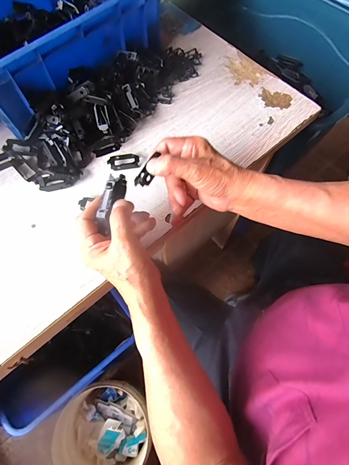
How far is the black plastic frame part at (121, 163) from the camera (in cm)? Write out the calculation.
Edge pixels: (107, 164), (139, 159)
Real span: about 5.2 cm
Apparent span = sqrt((139 - 107)^2 + (164 - 159)^2) = 32 px
Focal length: about 270 px
Distance = focal length * real span / apparent span = 270 * 5.2 / 32 = 43.9 cm
